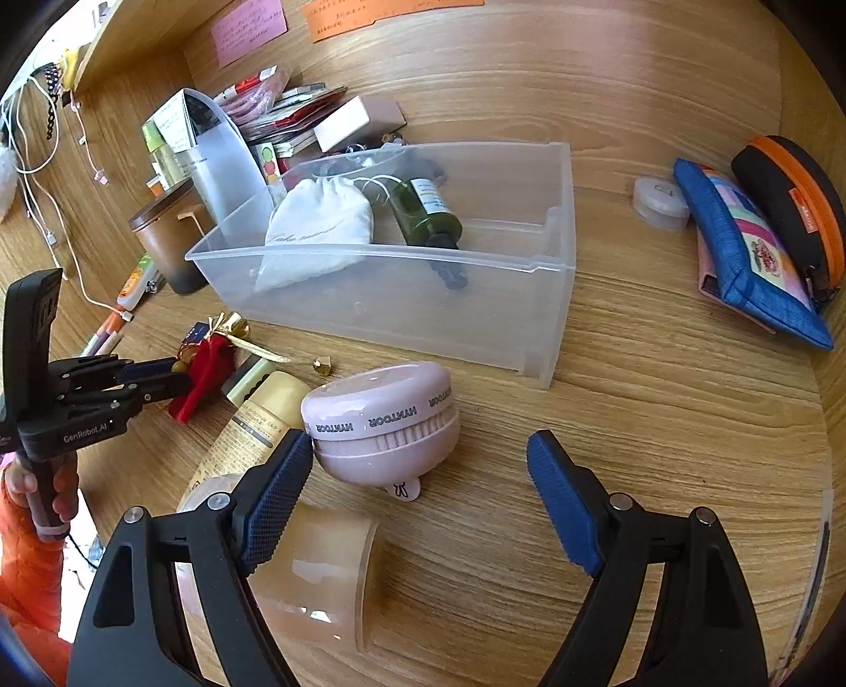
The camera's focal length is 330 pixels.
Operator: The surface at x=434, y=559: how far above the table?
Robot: approx. 0.000 metres
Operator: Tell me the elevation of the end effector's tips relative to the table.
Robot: approx. 0.024 metres
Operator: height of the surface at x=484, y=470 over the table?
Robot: approx. 0.000 metres
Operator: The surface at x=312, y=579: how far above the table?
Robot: approx. 0.055 metres
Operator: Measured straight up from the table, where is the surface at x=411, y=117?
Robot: approx. 0.081 metres
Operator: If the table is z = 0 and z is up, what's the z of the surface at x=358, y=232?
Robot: approx. 0.032 metres
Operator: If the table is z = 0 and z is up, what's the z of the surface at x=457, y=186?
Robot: approx. 0.037 metres
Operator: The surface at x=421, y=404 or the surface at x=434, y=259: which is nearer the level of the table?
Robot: the surface at x=421, y=404
